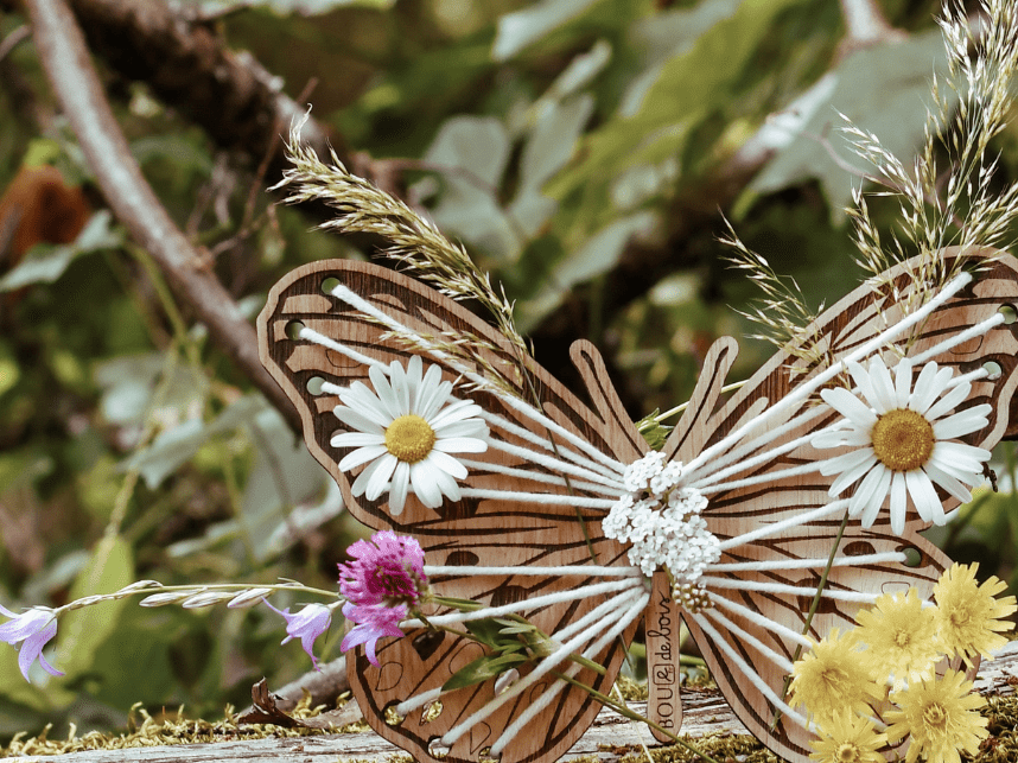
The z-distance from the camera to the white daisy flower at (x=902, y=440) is 30.2 cm.
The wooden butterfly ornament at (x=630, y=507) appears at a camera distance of 31.0 cm.
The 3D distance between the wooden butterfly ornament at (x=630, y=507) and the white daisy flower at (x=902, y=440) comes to 5.9 cm.
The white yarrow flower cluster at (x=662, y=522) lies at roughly 30.7 cm from the camera.
